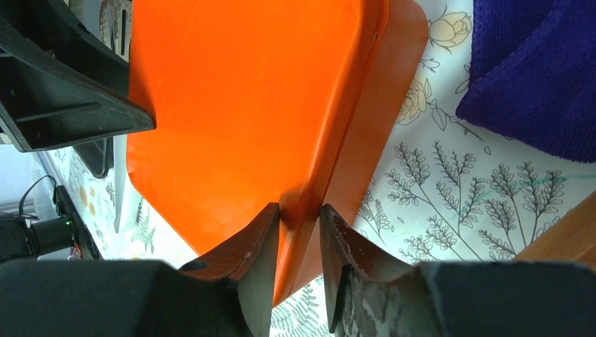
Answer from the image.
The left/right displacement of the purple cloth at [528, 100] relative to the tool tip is 86 mm to the right.
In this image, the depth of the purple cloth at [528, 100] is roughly 112 mm.
